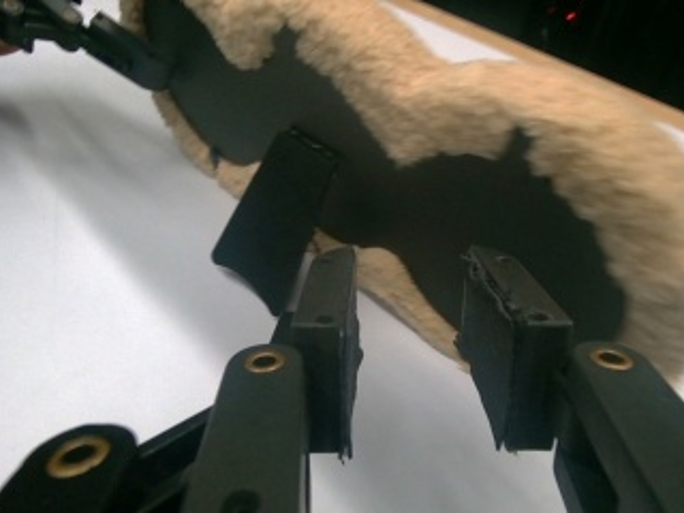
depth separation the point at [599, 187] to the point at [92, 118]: 8.3in
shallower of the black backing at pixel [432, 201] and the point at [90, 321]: the black backing at pixel [432, 201]
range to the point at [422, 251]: 7.1in
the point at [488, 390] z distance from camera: 3.5in
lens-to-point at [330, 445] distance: 2.9in
